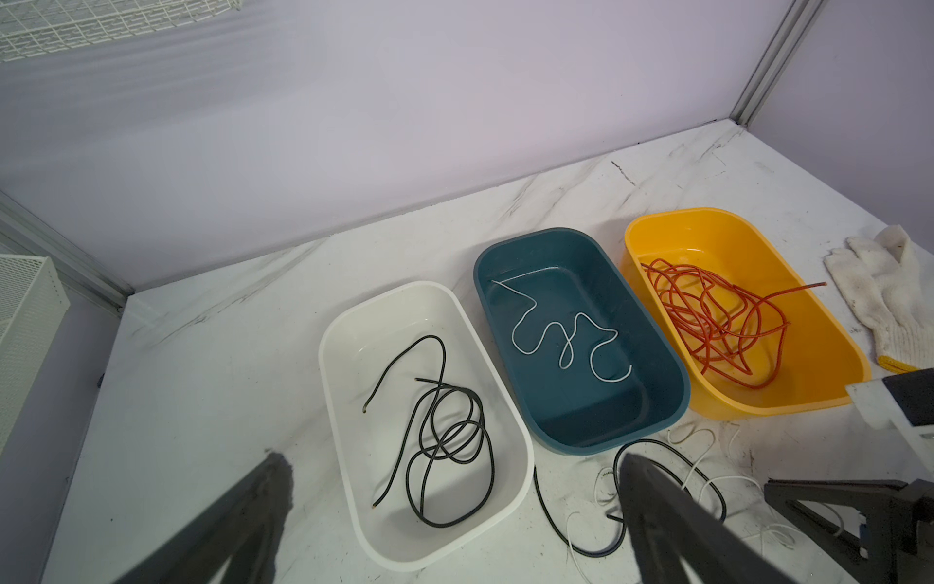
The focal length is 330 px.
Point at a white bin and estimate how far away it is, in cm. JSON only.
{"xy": [354, 324], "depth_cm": 39.2}
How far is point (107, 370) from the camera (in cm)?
43.9
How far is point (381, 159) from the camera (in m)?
0.521
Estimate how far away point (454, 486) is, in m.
0.330
